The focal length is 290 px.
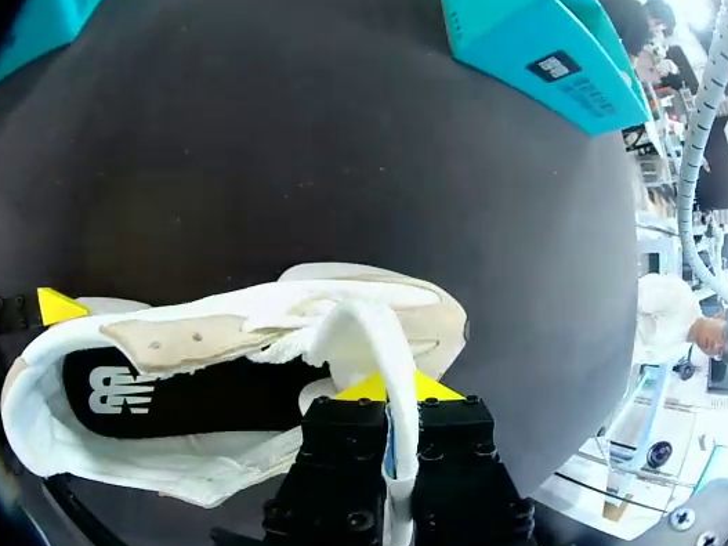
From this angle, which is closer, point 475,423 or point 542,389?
point 475,423

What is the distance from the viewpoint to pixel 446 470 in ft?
0.203

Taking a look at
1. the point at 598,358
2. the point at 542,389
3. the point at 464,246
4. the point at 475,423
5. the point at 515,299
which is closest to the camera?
the point at 475,423

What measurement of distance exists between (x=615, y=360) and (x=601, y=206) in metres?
0.349

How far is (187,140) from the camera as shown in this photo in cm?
16.0

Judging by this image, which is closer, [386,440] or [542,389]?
[386,440]

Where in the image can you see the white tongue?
(352,331)

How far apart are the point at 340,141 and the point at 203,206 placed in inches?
4.32

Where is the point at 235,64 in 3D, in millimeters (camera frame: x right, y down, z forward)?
(-105, -157, 166)

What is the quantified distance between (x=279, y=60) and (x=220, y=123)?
2.84 inches

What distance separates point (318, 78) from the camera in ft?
0.633

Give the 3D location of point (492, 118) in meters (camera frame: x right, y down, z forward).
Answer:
(0.138, -0.172, 0.266)

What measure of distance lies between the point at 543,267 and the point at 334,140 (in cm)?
27.6

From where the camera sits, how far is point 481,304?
0.857 ft

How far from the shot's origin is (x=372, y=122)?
0.212 meters

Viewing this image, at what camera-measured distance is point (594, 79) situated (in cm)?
21.3

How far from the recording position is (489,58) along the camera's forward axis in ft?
0.768

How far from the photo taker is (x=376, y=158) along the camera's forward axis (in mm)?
215
